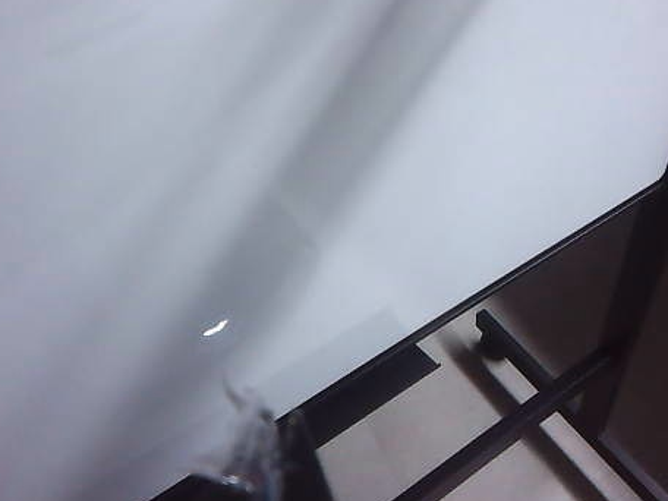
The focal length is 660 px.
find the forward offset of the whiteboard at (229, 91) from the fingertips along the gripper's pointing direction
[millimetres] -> ~245mm
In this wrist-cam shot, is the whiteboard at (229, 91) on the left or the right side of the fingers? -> left
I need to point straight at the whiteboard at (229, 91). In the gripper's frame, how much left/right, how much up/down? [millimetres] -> 49mm left and 48mm down
